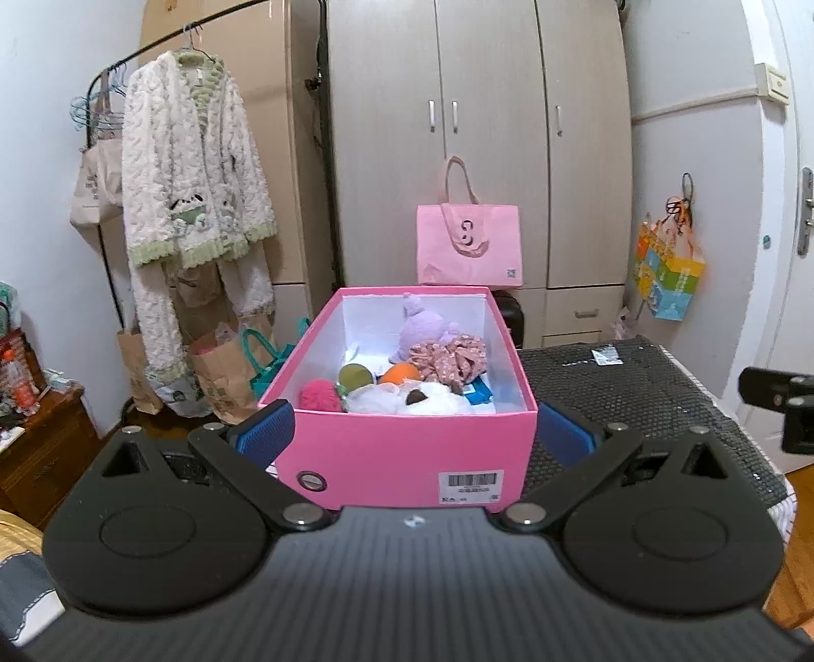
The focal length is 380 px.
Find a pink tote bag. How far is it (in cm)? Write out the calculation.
Position in the image: (467, 244)
Opposite edges: (416, 222), (519, 222)
Span in pixels = 519 - 416 = 103 px
True span ~ 31.1 cm
Depth = focal length * true span / span in pixels = 380 * 31.1 / 103 = 114.7 cm
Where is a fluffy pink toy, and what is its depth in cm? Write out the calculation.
Position in the image: (318, 396)
Opposite edges: (300, 394), (339, 396)
Span in pixels = sqrt((339 - 300)**2 + (396 - 394)**2) = 39 px
True span ~ 3.6 cm
Depth = focal length * true span / span in pixels = 380 * 3.6 / 39 = 35.1 cm
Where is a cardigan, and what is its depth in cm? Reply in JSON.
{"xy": [196, 200], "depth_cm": 87.5}
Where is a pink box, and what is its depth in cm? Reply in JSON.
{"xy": [371, 461], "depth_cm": 26.1}
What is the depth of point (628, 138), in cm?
109.2
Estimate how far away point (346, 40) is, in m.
0.97
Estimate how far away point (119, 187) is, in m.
0.93
